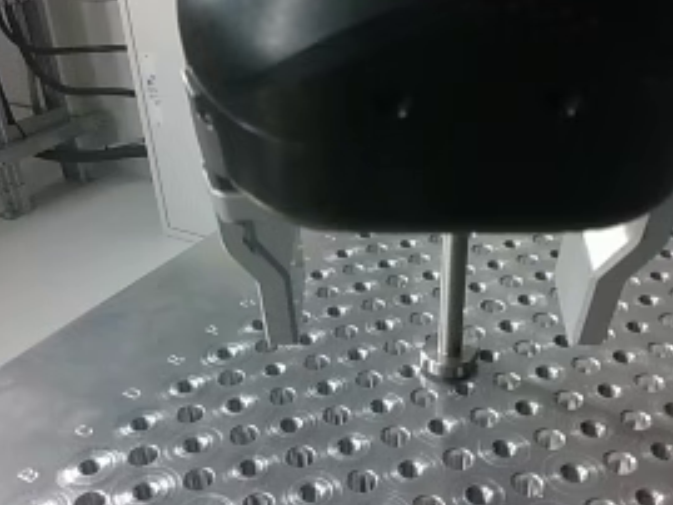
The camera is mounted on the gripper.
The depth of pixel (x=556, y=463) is 0.21 metres.
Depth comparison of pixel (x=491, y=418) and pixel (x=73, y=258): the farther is pixel (x=73, y=258).
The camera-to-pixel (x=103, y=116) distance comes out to 2.09 metres.
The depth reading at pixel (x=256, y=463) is 0.21 metres.
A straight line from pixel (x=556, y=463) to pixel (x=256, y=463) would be 0.08 metres long.
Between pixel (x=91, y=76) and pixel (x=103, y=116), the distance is 0.11 metres.
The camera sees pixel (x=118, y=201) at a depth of 2.05 metres.
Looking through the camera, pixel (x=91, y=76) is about 2.04 metres away.
